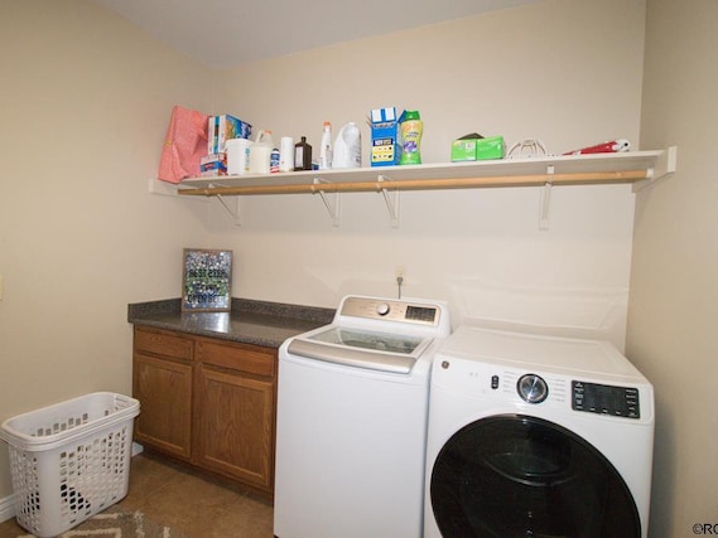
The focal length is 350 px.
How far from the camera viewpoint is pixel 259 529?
1.62 meters

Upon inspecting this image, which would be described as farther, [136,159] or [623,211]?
[136,159]

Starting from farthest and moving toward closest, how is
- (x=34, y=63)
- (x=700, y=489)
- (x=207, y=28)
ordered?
(x=207, y=28), (x=34, y=63), (x=700, y=489)

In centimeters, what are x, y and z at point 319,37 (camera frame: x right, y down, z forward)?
(-24, -140, 211)

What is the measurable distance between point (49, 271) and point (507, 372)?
2121 mm

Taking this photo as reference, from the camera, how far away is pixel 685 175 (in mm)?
1184

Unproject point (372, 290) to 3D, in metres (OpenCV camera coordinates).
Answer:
(0.08, 0.13, 2.10)

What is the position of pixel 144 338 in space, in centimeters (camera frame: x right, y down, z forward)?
(-129, 41, 205)

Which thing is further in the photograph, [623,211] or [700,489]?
[623,211]

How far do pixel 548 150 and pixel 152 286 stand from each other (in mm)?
2394

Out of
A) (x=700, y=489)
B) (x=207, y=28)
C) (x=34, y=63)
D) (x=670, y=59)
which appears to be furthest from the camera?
(x=207, y=28)

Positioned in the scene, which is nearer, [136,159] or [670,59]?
[670,59]

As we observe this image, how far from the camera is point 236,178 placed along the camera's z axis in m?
2.02

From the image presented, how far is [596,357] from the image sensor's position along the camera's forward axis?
4.46 feet

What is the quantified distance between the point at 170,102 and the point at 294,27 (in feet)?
3.12

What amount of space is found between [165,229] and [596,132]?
2.48 m

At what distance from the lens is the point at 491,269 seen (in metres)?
1.86

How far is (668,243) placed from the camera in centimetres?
128

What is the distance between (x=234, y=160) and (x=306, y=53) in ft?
2.89

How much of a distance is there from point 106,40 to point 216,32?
1.95ft

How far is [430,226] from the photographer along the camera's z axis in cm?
197

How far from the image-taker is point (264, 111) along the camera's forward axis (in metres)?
2.39

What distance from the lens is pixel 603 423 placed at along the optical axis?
105 cm
